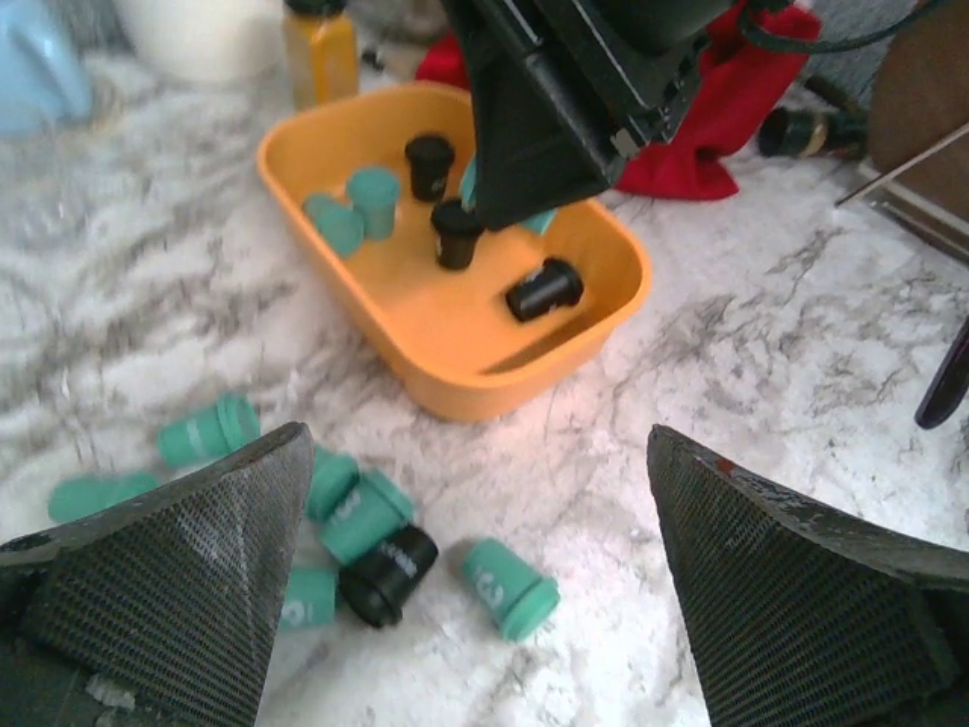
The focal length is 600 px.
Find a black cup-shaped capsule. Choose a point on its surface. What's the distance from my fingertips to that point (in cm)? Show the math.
Where the fingertips would meet: pixel (459, 437), depth ≈ 15.0 cm
Black cup-shaped capsule: pixel (385, 576), depth ≈ 26.4 cm
Ahead = object depth − fingertip depth = 26.4 − 15.0 = 11.4 cm
Right of the fingertips ≈ -3.8 cm
Down from the fingertips ≈ 7.6 cm
Distance = √(ahead² + right² + down²) = √(11.4² + (-3.8)² + 7.6²) = 14.2 cm
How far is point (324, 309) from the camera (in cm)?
38.3
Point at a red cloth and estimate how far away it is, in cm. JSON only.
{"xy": [745, 76], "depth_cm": 43.5}
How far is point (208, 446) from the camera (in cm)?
29.8
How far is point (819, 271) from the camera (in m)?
0.453
